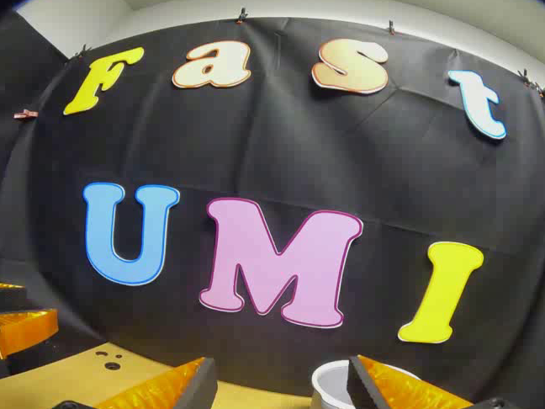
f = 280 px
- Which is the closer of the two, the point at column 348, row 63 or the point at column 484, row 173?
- The point at column 484, row 173
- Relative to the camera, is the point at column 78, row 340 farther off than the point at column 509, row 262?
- Yes
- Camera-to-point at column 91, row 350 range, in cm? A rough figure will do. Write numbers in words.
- Sixty-four centimetres
